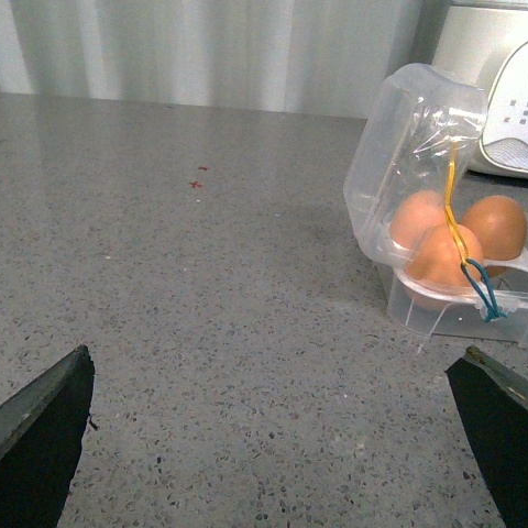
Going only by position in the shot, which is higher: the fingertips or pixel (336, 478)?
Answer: the fingertips
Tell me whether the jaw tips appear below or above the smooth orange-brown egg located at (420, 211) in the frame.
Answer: below
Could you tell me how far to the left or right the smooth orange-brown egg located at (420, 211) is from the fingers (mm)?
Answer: right 87
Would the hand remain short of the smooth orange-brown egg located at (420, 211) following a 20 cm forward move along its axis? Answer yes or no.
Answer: no
